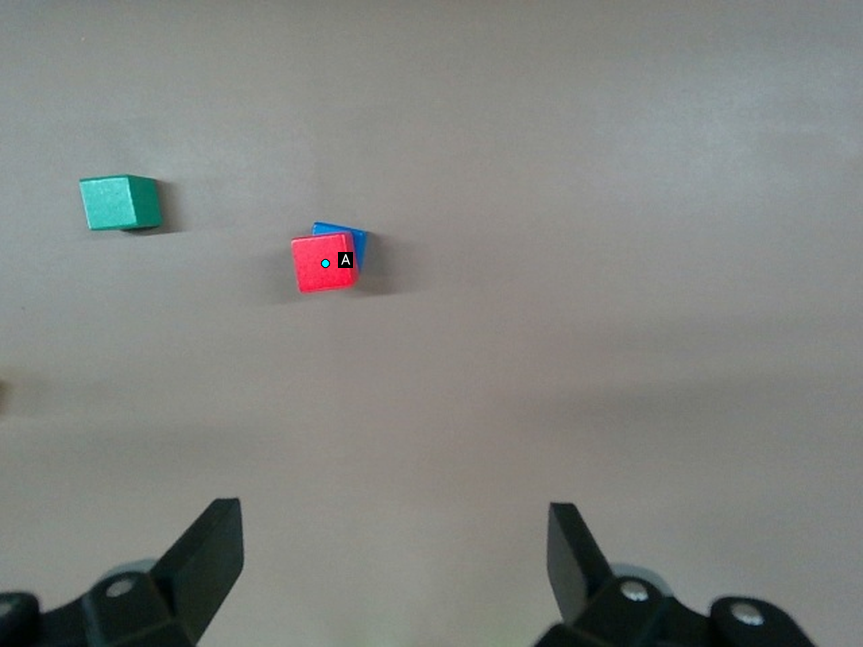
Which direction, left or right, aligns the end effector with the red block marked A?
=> Left
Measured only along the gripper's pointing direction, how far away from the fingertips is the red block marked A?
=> About 32.4 cm
